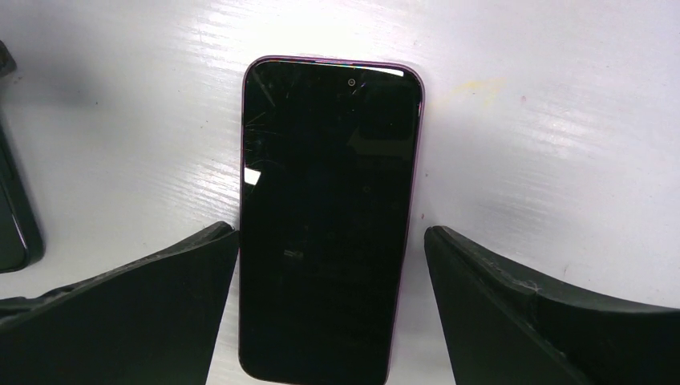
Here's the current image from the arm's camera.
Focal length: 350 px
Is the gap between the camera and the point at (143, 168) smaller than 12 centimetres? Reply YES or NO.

NO

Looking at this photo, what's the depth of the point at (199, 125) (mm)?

Depth: 149 millimetres.

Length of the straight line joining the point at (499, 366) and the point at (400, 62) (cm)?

It's about 11.0 centimetres.

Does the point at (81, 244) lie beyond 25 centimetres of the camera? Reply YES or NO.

NO

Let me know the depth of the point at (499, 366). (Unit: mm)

It's 84 millimetres away.

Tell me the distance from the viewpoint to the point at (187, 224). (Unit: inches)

The camera is 6.2 inches from the point at (187, 224).

